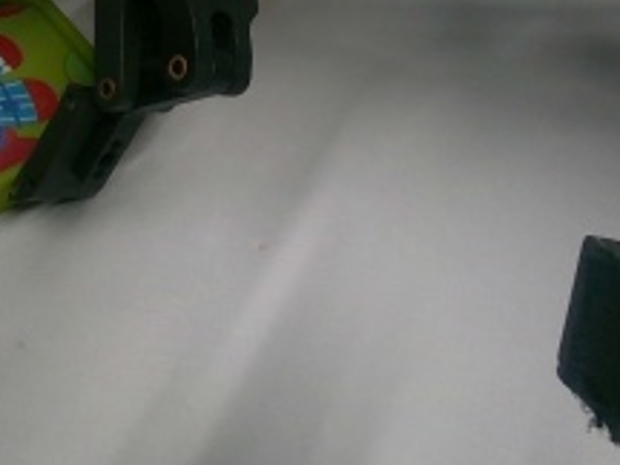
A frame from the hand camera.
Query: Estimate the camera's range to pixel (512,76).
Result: 26.3 centimetres.
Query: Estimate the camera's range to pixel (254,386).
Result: 16.3 centimetres.
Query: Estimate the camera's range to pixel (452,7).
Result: 27.8 centimetres.
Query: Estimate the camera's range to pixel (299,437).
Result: 16.0 centimetres.
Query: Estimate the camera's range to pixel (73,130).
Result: 14.8 centimetres.
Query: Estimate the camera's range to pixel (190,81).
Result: 13.9 centimetres.
